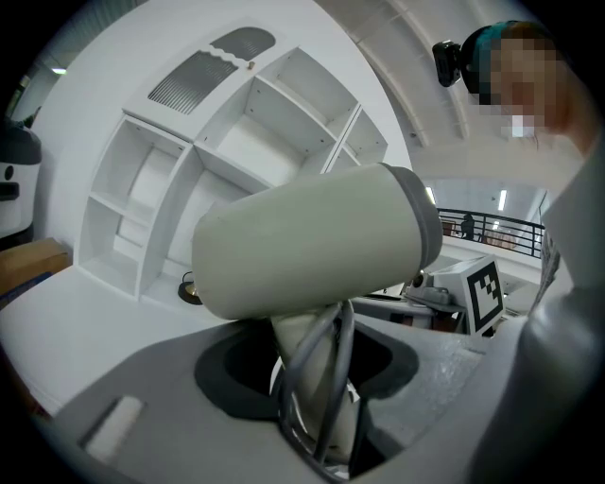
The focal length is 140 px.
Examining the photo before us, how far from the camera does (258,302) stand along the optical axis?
0.074 m

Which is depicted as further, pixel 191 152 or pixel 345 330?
pixel 191 152

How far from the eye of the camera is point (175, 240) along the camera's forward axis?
0.489 m

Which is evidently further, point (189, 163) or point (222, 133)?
point (222, 133)

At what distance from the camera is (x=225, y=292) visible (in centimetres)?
7.2

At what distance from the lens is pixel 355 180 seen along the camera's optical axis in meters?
0.073

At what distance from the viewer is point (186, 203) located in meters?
0.482

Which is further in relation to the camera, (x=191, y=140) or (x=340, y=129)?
(x=340, y=129)

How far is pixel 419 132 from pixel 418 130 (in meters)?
0.075

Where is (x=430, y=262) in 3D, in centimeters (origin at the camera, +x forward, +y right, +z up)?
(7.6, 8.4, -1.2)

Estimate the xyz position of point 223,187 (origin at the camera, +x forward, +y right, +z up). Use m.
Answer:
(0.550, -0.356, 0.249)

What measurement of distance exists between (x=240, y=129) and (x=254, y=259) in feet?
2.411

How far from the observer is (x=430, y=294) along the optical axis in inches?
4.66

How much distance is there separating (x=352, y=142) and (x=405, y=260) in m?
0.986

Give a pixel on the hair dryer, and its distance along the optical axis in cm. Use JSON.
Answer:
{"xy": [311, 246], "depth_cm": 6.8}

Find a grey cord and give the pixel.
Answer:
(341,367)

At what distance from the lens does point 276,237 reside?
0.227 ft

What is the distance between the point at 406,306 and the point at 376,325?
0.192 ft

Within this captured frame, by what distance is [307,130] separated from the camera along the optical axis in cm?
49.2
